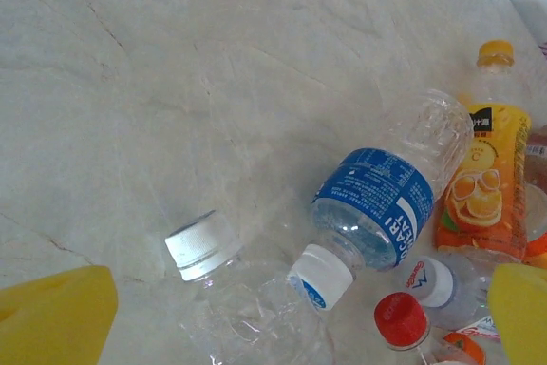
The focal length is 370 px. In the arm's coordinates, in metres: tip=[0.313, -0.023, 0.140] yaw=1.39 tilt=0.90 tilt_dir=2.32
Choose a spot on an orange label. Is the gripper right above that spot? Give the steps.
Orange label: pixel (484, 213)
Going straight down, the gripper lands at: (169, 261)
Offset right in the image ≈ 0.221 m
Offset up in the image ≈ 0.023 m
Image right, in the arm's axes = (cos(yaw), sin(yaw)) = (cos(1.39), sin(1.39)) = (0.180, 0.984)
Image up, in the arm's axes = (-sin(yaw), cos(yaw)) = (-0.984, 0.180)
Move = offset right × image right + offset up × image up = 0.221 × (0.180, 0.984) + 0.023 × (-0.984, 0.180) = (0.017, 0.222) m
Target = tip + move = (0.313, -0.023) + (0.017, 0.222) = (0.330, 0.199) m
Distance to move = √(0.017² + 0.222²) = 0.223 m
Lined up (within 0.02 m)? 0.223 ≥ 0.02, so no
